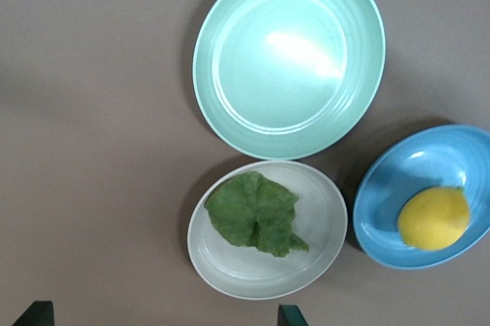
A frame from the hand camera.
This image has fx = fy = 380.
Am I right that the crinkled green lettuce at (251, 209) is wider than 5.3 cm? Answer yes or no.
yes
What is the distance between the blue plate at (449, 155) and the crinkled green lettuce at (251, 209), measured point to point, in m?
~0.251 m
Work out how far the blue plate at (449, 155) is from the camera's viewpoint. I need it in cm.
~45.6 cm
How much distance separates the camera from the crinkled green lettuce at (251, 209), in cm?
~44.4 cm
